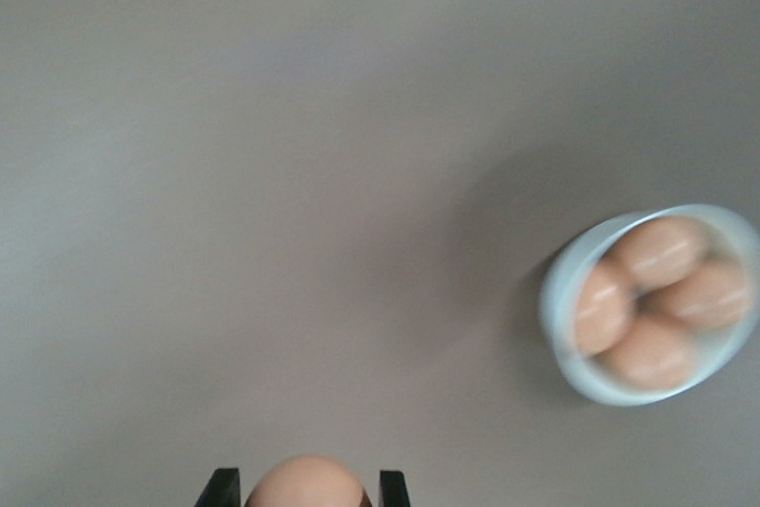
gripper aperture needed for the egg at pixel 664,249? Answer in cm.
4 centimetres
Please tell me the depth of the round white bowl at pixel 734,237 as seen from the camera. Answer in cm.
29 centimetres
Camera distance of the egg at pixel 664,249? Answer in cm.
28 centimetres
